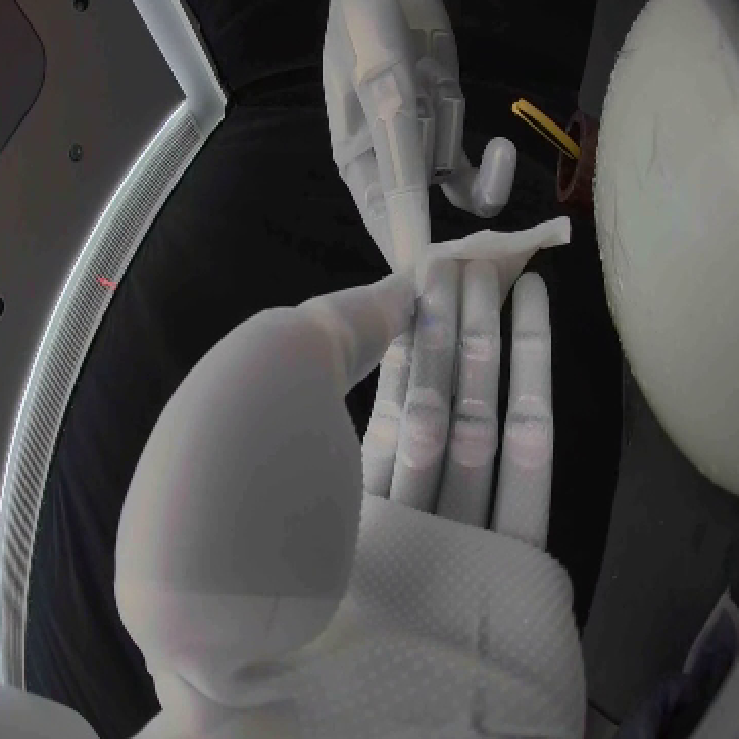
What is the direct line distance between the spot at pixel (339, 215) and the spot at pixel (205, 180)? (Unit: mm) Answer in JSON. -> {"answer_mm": 669}
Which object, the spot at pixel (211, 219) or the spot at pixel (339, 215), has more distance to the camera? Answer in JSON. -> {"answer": "spot at pixel (211, 219)"}
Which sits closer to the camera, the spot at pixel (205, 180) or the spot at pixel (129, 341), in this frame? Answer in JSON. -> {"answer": "spot at pixel (129, 341)"}
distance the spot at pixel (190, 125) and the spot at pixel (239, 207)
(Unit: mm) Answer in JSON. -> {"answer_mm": 602}
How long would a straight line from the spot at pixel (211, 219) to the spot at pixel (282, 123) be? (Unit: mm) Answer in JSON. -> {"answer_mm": 422}
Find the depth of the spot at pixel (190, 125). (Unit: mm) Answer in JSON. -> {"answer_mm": 902}
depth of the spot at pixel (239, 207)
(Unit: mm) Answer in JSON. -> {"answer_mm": 800}
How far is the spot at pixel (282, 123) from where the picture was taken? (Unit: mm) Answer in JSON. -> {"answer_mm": 883}
